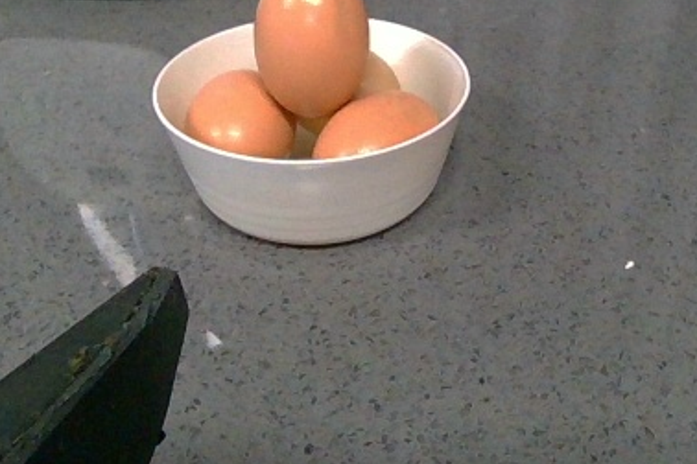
Question: Camera view: the white bowl seen at 314,194 left or right of the gripper?
Answer: Left.

Question: Camera view: the top egg seen at 312,35 left or right of the gripper?
Answer: Left.

Question: How far forward along the gripper's axis does the top egg seen at 312,35 sit relative to the gripper's fingertips?
Answer: About 0.165 metres.

Question: What advance is still needed to bring the fingertips level with the white bowl seen at 314,194?
Answer: About 0.123 metres.

